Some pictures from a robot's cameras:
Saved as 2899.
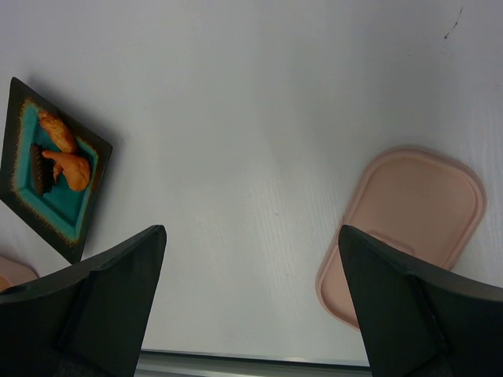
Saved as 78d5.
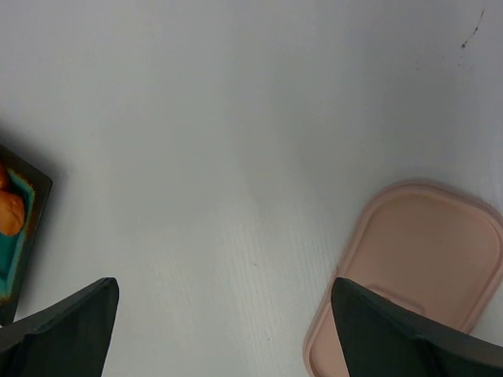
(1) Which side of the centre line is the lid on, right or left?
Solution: right
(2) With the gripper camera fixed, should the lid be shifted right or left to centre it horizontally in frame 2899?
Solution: left
